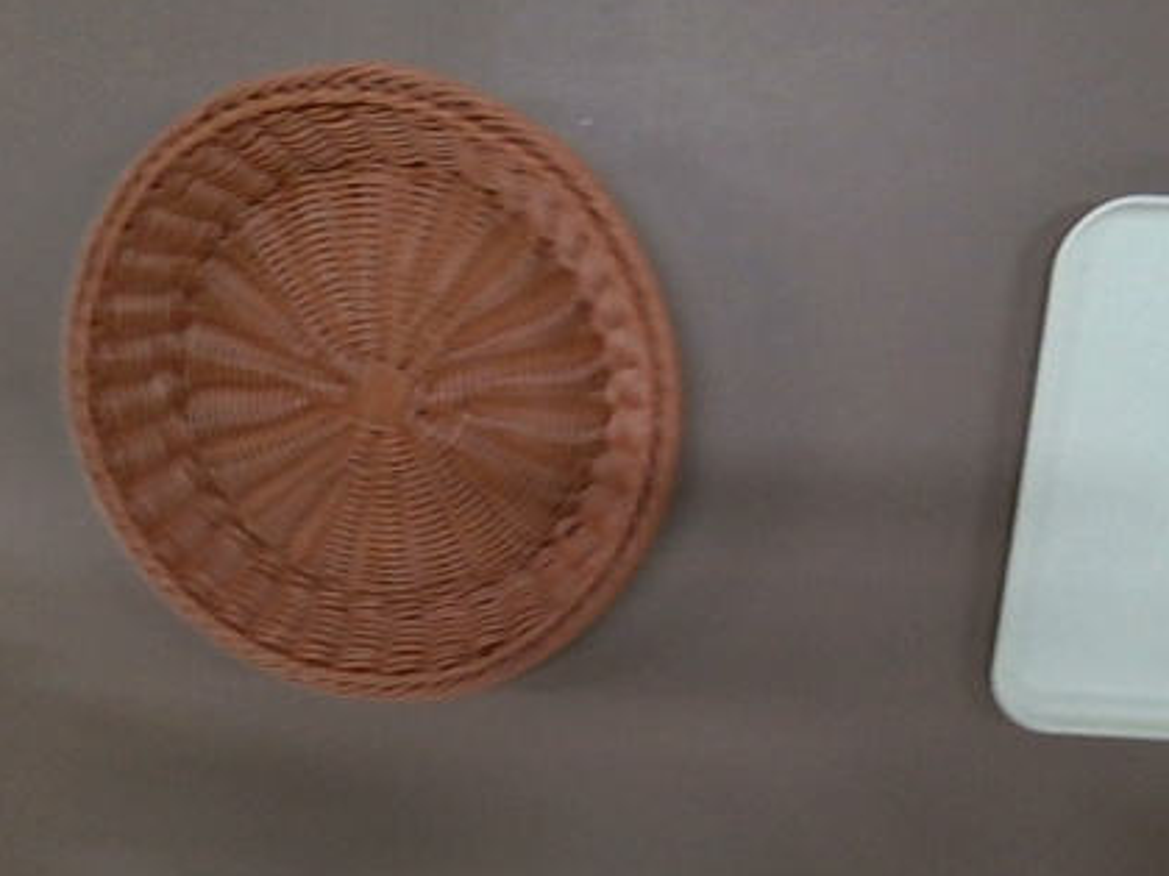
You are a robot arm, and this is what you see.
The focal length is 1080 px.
The span of the basket from edge to edge is 0.290 m.
The camera depth at the basket is 0.537 m.
